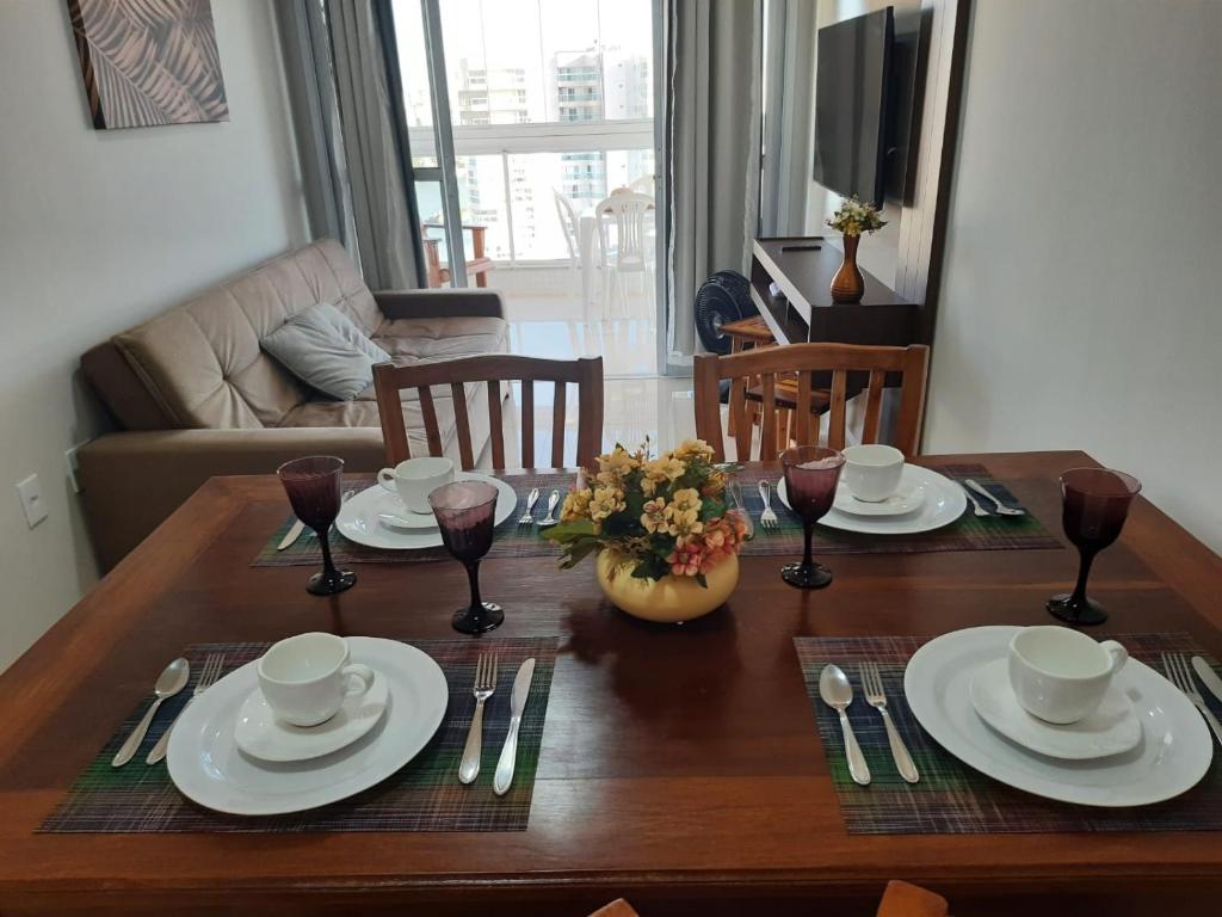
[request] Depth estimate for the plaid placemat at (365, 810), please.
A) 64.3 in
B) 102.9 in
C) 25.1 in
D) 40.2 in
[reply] D
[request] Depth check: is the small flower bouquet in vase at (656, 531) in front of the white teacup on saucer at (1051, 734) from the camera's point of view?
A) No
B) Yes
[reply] A
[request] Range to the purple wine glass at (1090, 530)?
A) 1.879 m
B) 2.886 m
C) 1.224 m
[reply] C
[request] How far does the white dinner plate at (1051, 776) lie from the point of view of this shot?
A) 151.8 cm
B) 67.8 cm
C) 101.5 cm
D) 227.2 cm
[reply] C
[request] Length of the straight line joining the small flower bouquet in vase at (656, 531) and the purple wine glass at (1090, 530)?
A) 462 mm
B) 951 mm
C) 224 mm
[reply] A
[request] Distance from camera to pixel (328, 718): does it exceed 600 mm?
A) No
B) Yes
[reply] B
